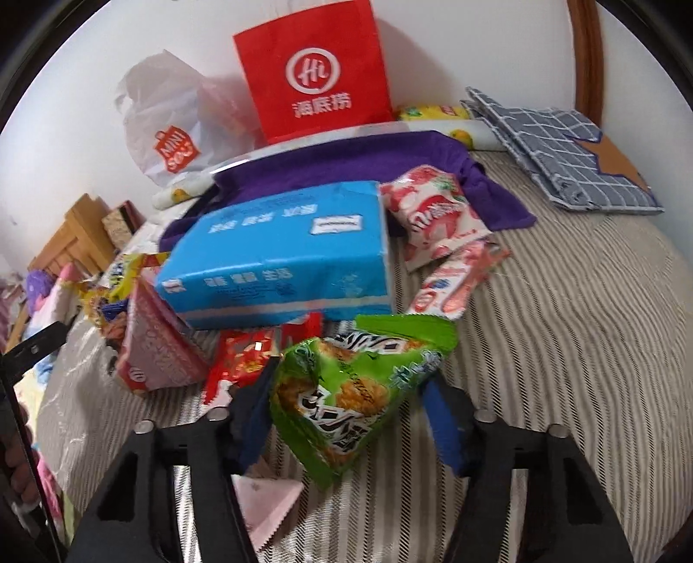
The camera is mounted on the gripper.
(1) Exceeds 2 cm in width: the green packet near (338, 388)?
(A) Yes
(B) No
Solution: A
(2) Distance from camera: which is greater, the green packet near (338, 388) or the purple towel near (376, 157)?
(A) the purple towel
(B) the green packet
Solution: A
